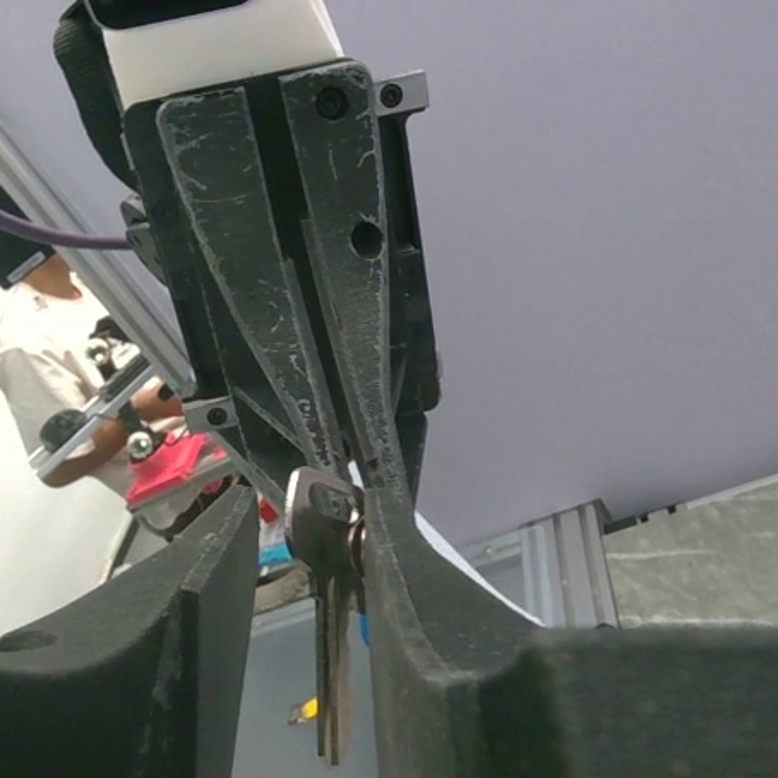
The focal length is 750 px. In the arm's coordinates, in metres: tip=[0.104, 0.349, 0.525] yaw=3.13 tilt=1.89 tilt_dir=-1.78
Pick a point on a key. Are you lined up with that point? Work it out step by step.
Key: pixel (321, 506)
Going straight down, the gripper lands at: (329, 529)
Gap right in the picture ≈ 0.000 m
Gap up in the picture ≈ 0.006 m
Picture right, in the arm's axes = (cos(yaw), sin(yaw)) = (cos(3.13), sin(3.13)) = (-1.000, 0.012)
Picture up, in the arm's axes = (-sin(yaw), cos(yaw)) = (-0.012, -1.000)
Move = gap right · picture right + gap up · picture up = 0.000 · (-1.000, 0.012) + 0.006 · (-0.012, -1.000) = (0.000, -0.006) m
Target = tip + move = (0.104, 0.349) + (0.000, -0.006) = (0.104, 0.343) m
Length of the move = √(0.000² + (-0.006)²) = 0.006 m
Lined up (within 0.02 m)? 0.006 < 0.02, so yes
